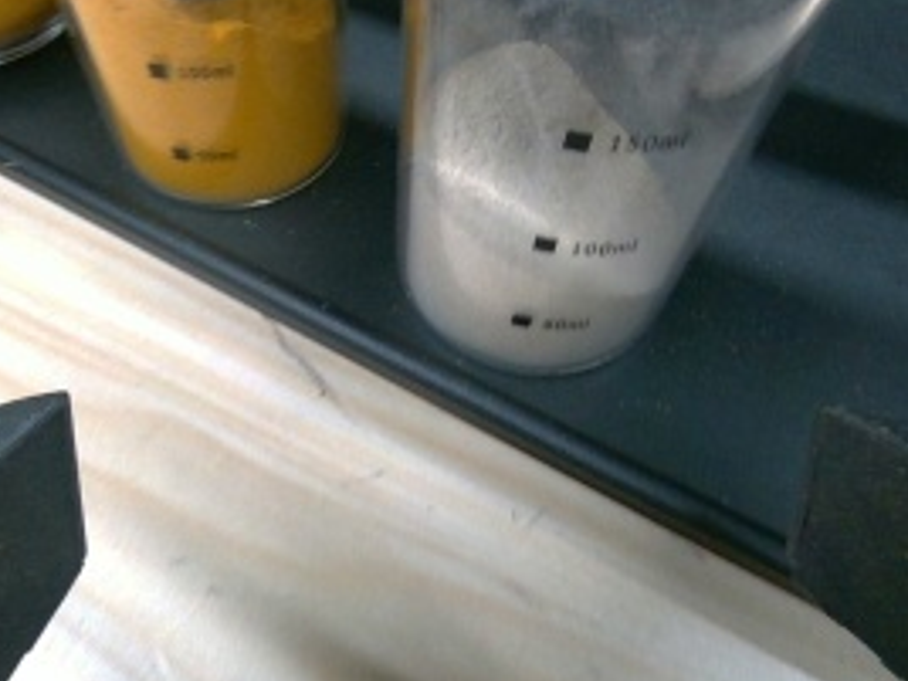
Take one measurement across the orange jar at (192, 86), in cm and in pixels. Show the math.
True span ≈ 5.3 cm
Opposite edges: (93, 86), (337, 86)
Span in pixels = 337 - 93 = 244 px
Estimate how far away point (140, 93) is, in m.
0.150
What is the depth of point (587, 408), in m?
0.148
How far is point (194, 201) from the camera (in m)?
0.176
